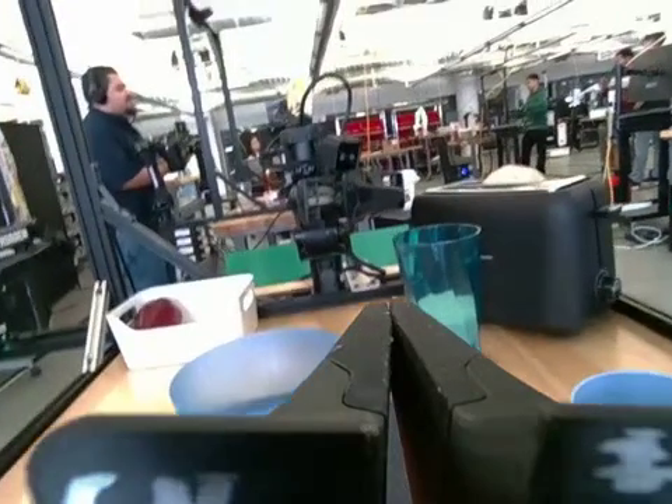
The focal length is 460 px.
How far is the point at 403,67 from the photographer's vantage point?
4.913m

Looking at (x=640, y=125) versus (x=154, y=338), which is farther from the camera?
(x=640, y=125)

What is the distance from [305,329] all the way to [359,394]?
0.450m

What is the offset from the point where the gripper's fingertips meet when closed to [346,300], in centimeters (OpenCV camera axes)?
(0.8, 6.4, 66.1)

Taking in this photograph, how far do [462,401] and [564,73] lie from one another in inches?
217.50

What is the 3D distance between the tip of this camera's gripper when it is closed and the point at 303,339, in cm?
40.6

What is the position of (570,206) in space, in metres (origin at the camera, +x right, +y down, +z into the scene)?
(0.258, -0.050, 0.497)

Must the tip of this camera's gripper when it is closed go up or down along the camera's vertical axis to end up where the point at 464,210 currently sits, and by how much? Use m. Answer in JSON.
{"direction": "up", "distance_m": 0.070}

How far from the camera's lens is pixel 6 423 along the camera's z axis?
234.3 centimetres

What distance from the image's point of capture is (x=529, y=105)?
15.716 ft

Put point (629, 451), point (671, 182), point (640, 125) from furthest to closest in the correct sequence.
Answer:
1. point (640, 125)
2. point (671, 182)
3. point (629, 451)

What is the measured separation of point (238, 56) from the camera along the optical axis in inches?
167.84

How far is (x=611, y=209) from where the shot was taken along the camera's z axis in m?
0.510

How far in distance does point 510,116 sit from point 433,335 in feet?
17.434

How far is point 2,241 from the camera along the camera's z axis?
72.7cm

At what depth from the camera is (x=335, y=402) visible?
2.40 inches

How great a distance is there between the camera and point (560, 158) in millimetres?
4809

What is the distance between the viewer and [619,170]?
392.7 centimetres

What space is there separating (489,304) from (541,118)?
15.994 feet

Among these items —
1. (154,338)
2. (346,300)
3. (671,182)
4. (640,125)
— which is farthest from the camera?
(640,125)

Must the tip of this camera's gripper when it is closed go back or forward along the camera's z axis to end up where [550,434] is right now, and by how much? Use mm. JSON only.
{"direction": "back", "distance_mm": 72}

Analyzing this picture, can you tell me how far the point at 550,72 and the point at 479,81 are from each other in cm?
72.4

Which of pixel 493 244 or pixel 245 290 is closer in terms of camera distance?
pixel 493 244

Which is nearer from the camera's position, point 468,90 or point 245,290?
point 245,290

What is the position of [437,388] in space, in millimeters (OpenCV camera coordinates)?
(15, 20, 66)

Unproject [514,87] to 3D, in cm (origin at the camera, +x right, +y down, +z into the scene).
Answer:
(189.8, -174.7, 479.6)

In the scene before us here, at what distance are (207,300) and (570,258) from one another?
1.748ft
